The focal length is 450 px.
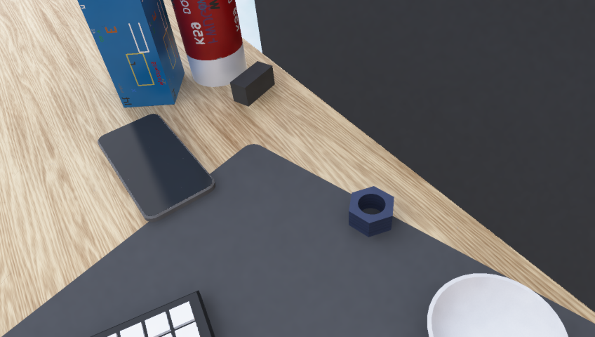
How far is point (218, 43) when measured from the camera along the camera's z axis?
0.556m

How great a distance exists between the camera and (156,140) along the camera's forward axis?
1.686 feet

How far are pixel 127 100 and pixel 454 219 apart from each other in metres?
0.413

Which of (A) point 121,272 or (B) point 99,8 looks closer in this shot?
(A) point 121,272

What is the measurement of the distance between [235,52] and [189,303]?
0.339 metres

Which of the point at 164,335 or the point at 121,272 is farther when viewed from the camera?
the point at 121,272

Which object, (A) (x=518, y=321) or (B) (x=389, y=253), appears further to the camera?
(B) (x=389, y=253)

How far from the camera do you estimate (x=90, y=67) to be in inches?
25.91

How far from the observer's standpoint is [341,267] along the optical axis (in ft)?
1.262

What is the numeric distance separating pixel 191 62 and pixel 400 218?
341 millimetres

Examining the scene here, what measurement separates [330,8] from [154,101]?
539mm

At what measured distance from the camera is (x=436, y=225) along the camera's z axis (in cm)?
40.9

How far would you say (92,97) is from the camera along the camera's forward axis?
603 mm

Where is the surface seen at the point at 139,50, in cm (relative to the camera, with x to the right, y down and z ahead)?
(-18.3, -13.6, 52.0)

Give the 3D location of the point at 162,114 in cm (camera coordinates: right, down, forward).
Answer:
(-16.9, -6.8, 56.3)

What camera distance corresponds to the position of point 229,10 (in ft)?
1.782

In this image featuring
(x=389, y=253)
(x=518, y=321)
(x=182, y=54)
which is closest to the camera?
(x=518, y=321)

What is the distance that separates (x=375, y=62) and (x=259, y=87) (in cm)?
42.9

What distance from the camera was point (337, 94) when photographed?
111.1 centimetres

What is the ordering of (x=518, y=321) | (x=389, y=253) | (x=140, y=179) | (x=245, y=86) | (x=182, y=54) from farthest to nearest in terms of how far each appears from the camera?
(x=182, y=54), (x=245, y=86), (x=140, y=179), (x=389, y=253), (x=518, y=321)

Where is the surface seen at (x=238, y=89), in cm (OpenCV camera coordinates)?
(-7.2, -9.6, 55.0)

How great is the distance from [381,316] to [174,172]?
0.255m

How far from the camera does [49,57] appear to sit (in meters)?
0.691
